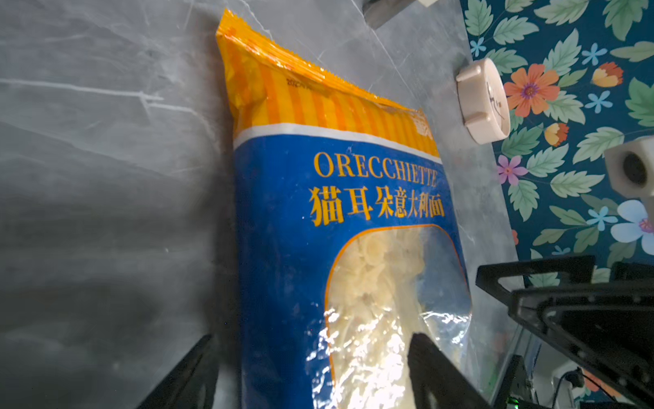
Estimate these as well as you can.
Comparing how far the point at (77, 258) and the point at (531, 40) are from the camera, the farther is the point at (531, 40).
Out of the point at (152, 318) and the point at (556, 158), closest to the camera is the point at (152, 318).
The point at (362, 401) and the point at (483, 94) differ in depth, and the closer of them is the point at (362, 401).
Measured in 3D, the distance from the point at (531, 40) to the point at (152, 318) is 27.3 inches.
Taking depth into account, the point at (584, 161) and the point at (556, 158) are 1.5 inches apart.
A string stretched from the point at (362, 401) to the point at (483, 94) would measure 16.7 inches.
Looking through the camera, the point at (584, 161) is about 19.7 inches away.
